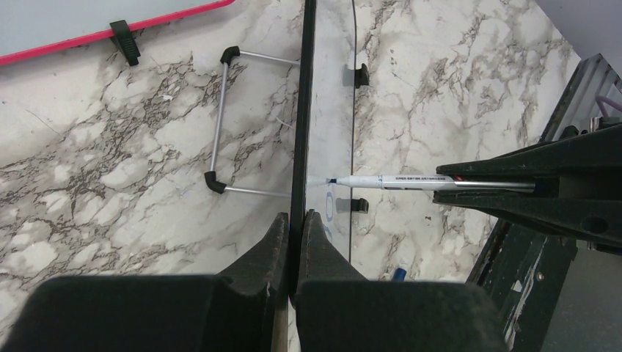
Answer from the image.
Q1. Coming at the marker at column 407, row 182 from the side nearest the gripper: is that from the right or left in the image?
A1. left

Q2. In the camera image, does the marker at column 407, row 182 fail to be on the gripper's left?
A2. yes

